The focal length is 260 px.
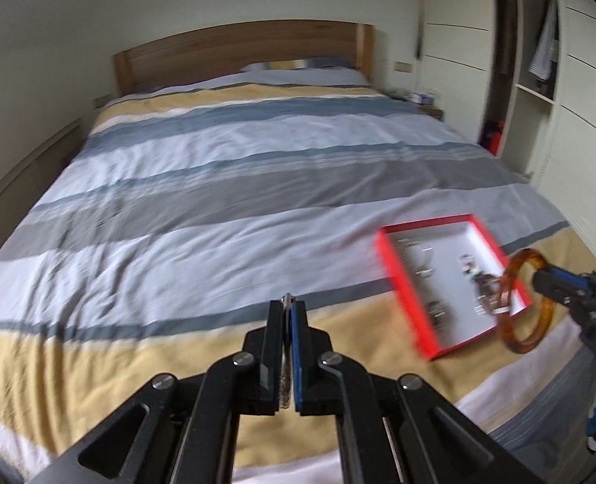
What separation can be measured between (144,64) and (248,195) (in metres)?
1.64

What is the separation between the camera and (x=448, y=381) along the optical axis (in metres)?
0.24

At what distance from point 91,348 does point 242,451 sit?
24.6 centimetres

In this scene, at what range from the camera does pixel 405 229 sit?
39.5 cm

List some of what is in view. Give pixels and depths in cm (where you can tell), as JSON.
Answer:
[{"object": "striped duvet", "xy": [206, 175], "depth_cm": 56.7}, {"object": "thin metal bangle", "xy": [286, 298]}, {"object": "amber bangle", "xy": [521, 345]}]

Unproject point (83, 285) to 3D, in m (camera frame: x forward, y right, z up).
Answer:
(0.317, -0.356, -0.074)

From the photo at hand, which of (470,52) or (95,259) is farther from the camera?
(470,52)

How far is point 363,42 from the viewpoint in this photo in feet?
4.63

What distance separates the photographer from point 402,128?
82.1 cm

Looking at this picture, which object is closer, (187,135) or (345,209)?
(345,209)

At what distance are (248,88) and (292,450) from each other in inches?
57.99

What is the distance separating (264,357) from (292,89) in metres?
1.46

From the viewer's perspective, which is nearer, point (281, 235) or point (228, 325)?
point (228, 325)

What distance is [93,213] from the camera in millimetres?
468

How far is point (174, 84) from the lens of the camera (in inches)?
54.18

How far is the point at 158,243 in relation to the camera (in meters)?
0.40

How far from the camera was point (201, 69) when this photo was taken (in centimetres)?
136.3

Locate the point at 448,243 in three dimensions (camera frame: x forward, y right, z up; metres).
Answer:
(0.400, 0.263, -0.003)
